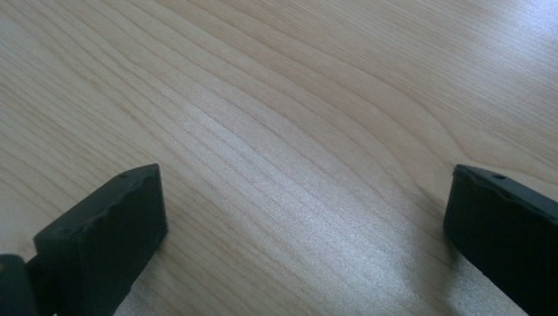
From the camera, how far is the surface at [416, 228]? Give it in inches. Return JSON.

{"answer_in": 3.8}

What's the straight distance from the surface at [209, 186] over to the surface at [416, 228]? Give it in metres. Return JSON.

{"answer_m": 0.073}

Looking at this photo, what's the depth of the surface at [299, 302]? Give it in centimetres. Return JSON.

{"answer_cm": 8.6}

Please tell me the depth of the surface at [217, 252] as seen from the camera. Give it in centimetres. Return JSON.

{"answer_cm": 9.3}

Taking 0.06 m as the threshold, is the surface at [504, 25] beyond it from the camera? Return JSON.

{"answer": true}

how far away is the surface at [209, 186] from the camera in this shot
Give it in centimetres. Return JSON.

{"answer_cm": 10.3}

